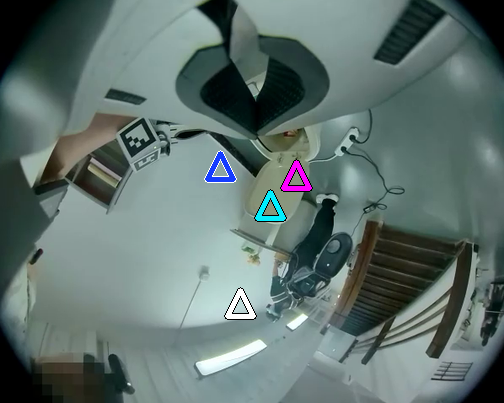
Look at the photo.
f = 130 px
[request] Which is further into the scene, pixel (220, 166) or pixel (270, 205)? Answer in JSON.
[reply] {"value": "pixel (220, 166)"}
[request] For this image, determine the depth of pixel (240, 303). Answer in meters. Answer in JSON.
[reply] {"value_m": 1.760}
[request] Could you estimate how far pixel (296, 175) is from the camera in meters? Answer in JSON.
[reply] {"value_m": 0.393}
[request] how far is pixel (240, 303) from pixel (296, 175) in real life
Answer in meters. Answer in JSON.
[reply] {"value_m": 2.249}
